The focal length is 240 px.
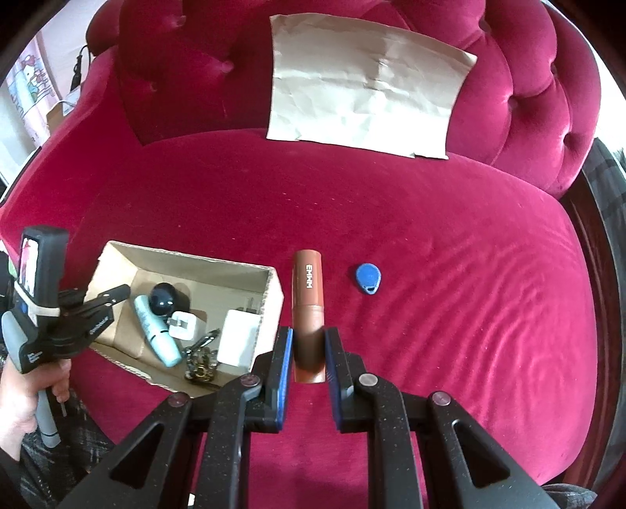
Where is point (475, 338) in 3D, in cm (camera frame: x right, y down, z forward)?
(18.4, 7.3, 21.1)

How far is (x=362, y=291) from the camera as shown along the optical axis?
0.245 meters

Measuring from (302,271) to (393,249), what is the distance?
0.557ft

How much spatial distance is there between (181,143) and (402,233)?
16.56 inches

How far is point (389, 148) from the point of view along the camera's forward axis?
32.0cm

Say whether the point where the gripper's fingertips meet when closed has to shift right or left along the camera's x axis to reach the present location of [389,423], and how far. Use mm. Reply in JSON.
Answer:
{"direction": "right", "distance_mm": 22}

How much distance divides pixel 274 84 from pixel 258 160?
0.133m

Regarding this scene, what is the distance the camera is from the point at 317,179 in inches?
11.99

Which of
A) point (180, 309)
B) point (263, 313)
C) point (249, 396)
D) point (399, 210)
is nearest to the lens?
point (249, 396)

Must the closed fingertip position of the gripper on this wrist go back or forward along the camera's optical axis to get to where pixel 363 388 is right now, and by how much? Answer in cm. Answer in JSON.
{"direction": "back", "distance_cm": 5.6}

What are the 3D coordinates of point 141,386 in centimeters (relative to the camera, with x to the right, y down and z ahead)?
(-19.6, 13.3, 20.8)

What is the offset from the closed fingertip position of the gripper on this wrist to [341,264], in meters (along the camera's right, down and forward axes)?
(0.034, -0.045, 0.128)

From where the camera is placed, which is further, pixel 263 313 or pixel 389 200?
pixel 389 200

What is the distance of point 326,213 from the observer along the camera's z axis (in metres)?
0.283

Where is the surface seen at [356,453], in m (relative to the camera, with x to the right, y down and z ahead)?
(0.045, 0.172, 0.178)

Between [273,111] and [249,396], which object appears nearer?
[249,396]

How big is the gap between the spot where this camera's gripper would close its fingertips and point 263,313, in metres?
0.060

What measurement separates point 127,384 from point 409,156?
1.651ft

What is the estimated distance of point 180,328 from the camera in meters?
0.210

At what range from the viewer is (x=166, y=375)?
202mm

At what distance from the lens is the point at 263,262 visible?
263mm

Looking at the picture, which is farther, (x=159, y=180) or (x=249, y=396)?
(x=159, y=180)

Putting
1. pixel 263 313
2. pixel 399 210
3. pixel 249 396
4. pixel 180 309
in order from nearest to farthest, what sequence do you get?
pixel 249 396
pixel 263 313
pixel 180 309
pixel 399 210

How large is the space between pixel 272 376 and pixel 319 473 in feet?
0.595

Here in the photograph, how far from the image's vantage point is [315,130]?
12.95 inches

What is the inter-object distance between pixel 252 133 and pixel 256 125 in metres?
0.024

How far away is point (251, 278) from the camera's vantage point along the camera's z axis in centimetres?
21.4
